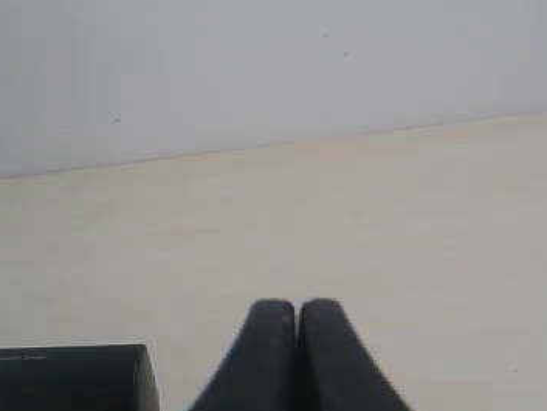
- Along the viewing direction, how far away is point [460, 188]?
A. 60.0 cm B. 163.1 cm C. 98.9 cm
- A
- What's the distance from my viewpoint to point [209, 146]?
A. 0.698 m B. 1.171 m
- A
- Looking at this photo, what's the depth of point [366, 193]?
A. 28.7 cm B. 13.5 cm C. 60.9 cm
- C
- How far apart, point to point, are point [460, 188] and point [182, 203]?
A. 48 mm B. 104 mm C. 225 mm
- C
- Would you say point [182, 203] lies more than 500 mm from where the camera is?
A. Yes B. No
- A
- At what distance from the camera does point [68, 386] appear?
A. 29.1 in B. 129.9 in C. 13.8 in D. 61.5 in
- C
